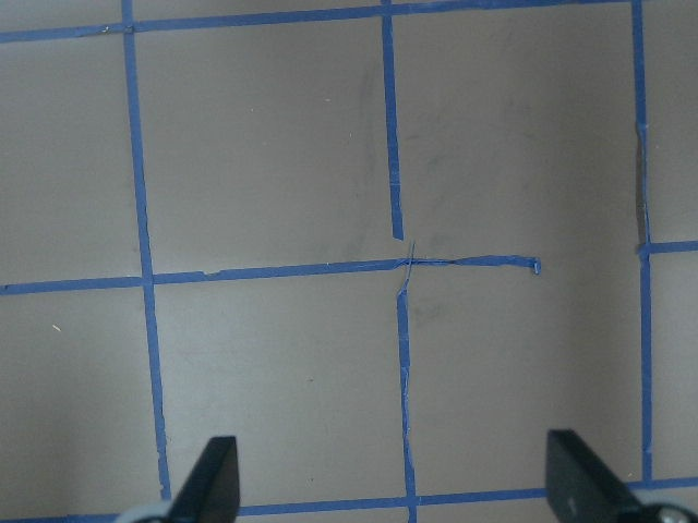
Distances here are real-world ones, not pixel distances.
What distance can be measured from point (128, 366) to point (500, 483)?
1.261 feet

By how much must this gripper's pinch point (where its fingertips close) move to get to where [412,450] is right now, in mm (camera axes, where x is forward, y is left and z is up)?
(340, -49, -127)

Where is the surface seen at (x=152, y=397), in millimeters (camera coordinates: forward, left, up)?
(497, 195, -131)

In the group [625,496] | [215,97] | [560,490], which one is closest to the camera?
[625,496]

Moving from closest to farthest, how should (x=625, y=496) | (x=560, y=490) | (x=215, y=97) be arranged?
(x=625, y=496), (x=560, y=490), (x=215, y=97)

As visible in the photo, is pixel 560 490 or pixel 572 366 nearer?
pixel 560 490

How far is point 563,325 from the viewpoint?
491 mm

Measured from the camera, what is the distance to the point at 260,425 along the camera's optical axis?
0.499 metres

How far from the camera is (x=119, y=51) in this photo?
472 mm

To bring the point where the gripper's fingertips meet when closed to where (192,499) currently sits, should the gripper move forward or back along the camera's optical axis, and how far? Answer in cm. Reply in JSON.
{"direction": "back", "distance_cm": 4.8}

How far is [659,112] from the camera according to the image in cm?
47.5

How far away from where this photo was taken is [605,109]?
475 mm

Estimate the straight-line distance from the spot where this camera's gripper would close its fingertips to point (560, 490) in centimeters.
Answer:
5.1

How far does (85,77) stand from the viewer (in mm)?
474

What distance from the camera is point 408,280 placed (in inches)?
19.20

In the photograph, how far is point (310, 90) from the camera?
1.556 ft

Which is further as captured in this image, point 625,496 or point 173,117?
point 173,117

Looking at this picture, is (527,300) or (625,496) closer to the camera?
(625,496)

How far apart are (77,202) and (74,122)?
7.5 centimetres

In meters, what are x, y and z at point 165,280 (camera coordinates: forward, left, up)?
(0.488, 0.178, -0.016)

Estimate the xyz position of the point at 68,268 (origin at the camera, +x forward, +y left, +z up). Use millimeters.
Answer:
(487, 272, -5)

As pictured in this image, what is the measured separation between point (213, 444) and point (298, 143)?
376 millimetres

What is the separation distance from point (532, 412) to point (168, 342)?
363 millimetres

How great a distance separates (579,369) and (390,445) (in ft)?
0.652

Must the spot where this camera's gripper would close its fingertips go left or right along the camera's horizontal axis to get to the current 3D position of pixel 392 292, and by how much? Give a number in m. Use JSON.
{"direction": "right", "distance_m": 0.028}

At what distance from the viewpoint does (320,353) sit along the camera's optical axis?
0.493 m

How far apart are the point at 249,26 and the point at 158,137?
0.134 meters
